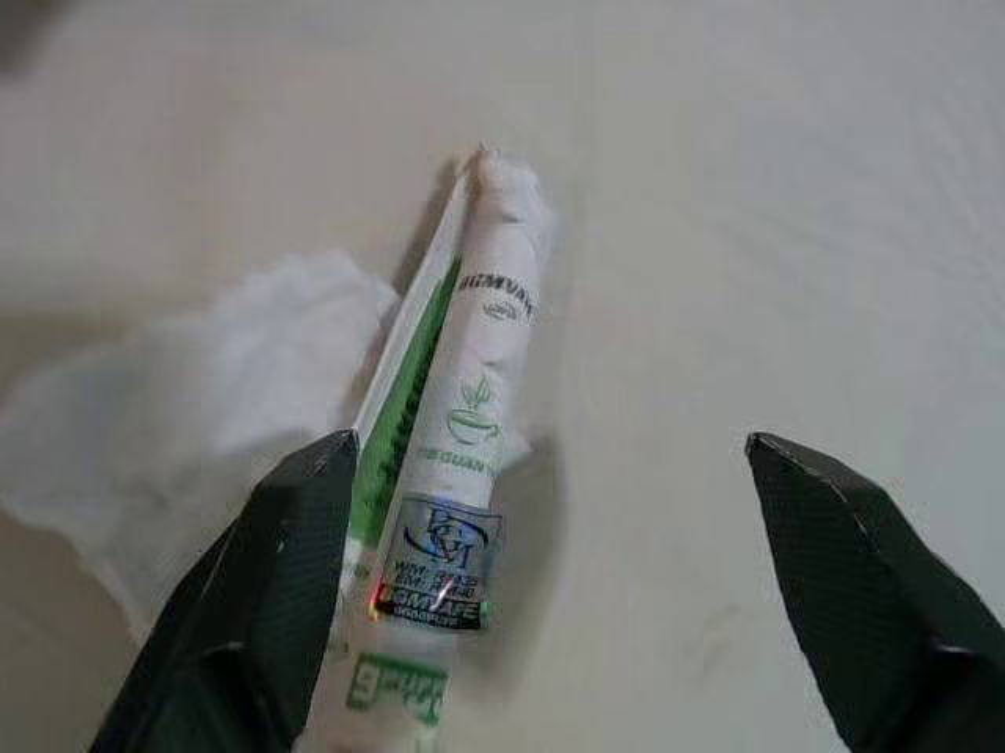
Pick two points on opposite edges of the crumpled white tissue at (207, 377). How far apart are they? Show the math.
Real span ≈ 7.2 cm
Opposite edges: (56, 534), (328, 253)
Span in pixels = √((328 − 56)² + (534 − 253)²) = 391 px
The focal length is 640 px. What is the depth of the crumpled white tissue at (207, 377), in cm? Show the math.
Distance = focal length × real span / span in pixels = 640 × 7.2 / 391 = 11.8 cm
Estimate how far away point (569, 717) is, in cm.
13.5
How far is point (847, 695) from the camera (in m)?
0.077
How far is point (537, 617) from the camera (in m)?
0.140
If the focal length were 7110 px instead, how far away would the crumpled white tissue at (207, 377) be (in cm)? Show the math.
Distance = focal length × real span / span in pixels = 7110 × 7.2 / 391 = 130.9 cm
